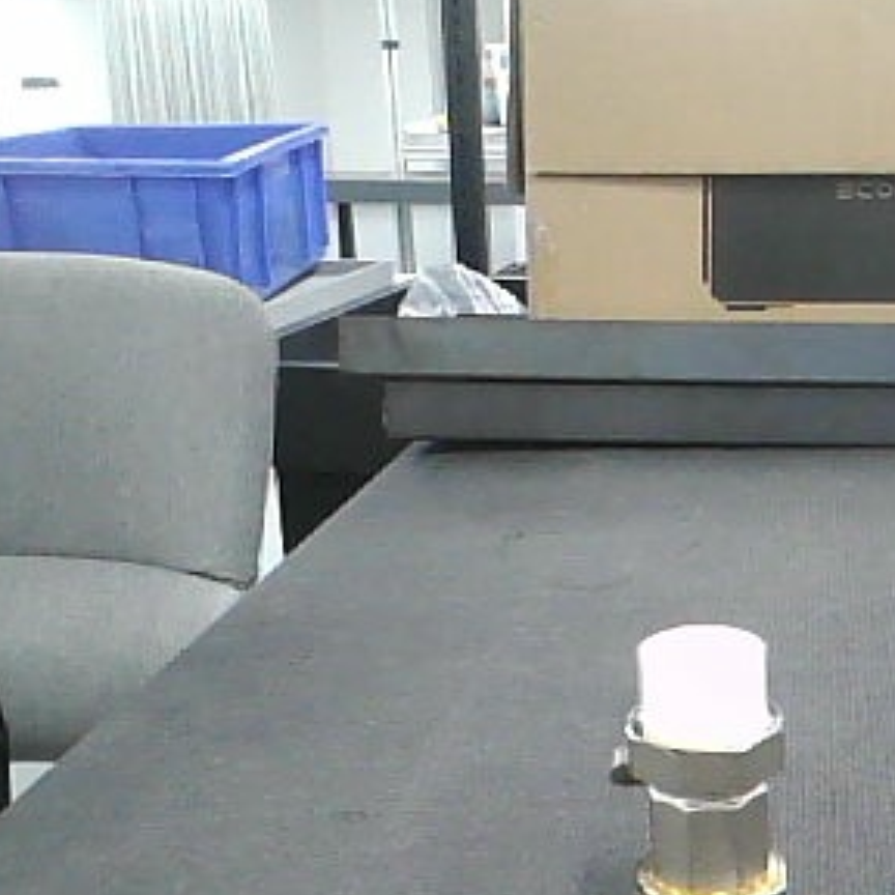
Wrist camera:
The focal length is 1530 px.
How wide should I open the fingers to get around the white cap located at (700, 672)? Approximately 0.032 m.
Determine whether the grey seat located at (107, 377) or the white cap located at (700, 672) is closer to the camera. The white cap.
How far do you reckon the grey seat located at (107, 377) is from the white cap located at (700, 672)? Approximately 0.883 m.
